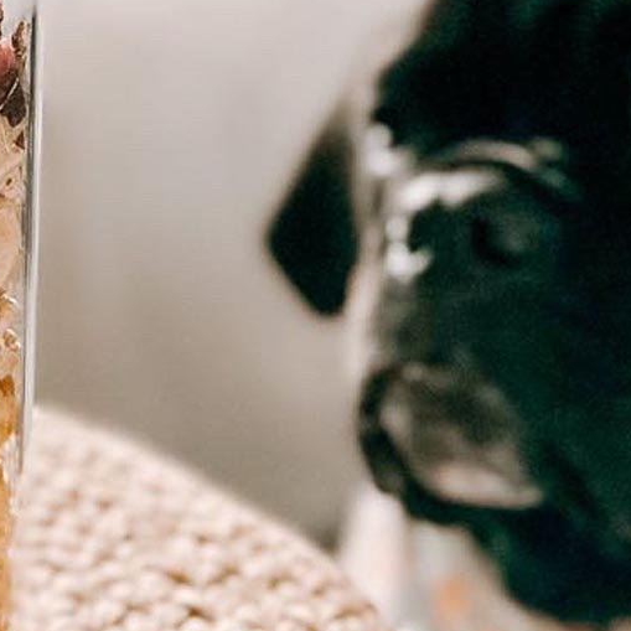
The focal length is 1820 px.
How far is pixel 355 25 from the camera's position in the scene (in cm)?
143

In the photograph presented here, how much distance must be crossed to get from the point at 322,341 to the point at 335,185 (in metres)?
0.36

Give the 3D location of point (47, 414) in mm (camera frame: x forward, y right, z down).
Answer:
(856, -126, 47)

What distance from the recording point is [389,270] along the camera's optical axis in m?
1.02

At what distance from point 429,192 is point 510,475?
0.18m

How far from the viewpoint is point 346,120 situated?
1117 mm

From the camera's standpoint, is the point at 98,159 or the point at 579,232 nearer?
the point at 579,232

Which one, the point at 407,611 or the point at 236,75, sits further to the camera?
the point at 236,75

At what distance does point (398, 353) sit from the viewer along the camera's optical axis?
1.04 m

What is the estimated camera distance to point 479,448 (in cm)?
104

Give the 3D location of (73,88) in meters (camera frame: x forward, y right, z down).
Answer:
(1.40, -0.19, -0.18)

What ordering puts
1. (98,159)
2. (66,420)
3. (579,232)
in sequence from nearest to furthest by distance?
(66,420) < (579,232) < (98,159)

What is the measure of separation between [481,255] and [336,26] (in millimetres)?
490

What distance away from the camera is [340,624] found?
70 cm

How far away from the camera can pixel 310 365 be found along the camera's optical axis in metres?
1.48

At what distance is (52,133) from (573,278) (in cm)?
52

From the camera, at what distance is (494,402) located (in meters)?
1.03

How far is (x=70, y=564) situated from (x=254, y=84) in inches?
29.4

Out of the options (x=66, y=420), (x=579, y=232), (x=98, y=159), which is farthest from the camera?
(x=98, y=159)

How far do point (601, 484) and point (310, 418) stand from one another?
1.60ft

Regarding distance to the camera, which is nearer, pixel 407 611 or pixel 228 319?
pixel 407 611

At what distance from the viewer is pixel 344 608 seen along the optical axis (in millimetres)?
714

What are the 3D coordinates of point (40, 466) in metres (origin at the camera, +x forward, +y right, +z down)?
(0.79, -0.12, 0.07)
